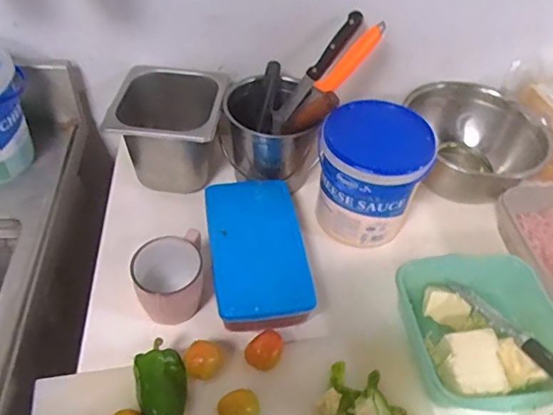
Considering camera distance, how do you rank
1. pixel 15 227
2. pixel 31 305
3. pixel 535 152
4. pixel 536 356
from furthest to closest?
1. pixel 535 152
2. pixel 15 227
3. pixel 31 305
4. pixel 536 356

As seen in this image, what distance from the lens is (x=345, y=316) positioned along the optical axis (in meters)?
0.747

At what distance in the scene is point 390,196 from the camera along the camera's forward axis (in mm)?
720

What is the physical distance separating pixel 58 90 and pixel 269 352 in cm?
58.7

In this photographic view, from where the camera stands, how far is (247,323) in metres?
0.668

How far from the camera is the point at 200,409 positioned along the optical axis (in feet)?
1.984

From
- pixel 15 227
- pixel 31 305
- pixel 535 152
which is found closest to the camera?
pixel 31 305

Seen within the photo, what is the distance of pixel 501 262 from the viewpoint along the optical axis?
72.6 centimetres

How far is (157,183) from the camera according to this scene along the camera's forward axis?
2.738 ft

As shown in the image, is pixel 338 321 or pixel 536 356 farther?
pixel 338 321

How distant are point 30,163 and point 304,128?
0.461 metres

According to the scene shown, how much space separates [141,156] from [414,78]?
53.3 cm

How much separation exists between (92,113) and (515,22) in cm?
79.0

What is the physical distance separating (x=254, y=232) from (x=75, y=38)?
1.601 ft

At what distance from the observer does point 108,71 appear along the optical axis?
2.801 feet

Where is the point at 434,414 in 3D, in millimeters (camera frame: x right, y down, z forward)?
(190, 249, 621)

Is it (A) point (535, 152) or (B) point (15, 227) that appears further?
(A) point (535, 152)

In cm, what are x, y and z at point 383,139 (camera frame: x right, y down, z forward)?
(15.2, -9.7, 73.4)

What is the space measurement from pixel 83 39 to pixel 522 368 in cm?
85.6

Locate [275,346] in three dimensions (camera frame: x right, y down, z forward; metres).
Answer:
(-0.001, 0.173, 0.639)

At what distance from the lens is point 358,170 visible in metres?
0.710

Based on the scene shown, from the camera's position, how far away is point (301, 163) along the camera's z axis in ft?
2.785
